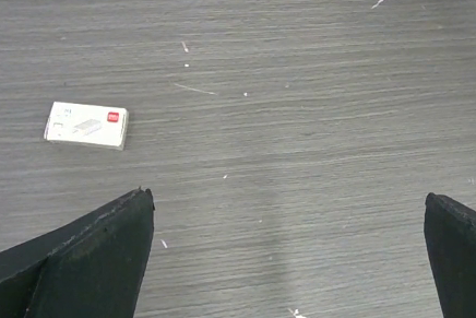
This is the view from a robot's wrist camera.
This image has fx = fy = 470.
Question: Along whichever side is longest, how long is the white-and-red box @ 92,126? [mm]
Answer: About 58 millimetres.

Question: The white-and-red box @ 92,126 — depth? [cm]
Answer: About 36.2 centimetres.

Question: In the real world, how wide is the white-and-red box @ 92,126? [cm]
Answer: About 3.1 centimetres.

